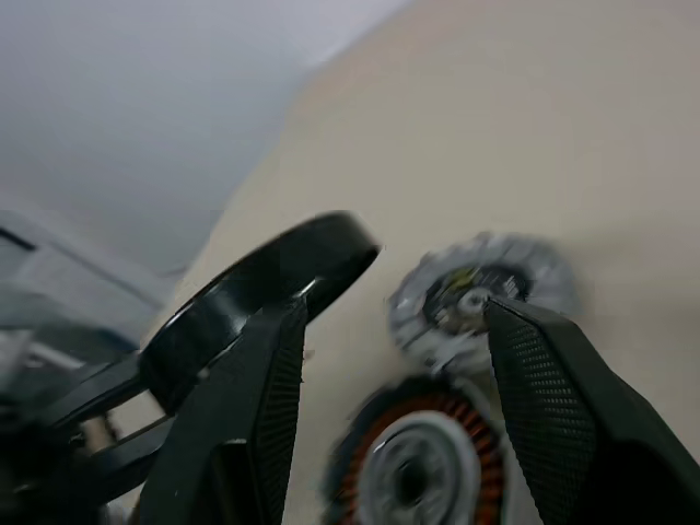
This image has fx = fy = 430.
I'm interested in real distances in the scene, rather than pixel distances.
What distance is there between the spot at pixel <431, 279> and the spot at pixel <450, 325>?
1.3 inches
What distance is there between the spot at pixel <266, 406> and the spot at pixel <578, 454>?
1.8 inches
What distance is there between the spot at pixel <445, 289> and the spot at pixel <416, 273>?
0.8 inches
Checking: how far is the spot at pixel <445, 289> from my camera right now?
8.9 inches
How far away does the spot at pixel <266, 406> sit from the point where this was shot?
2.5 inches
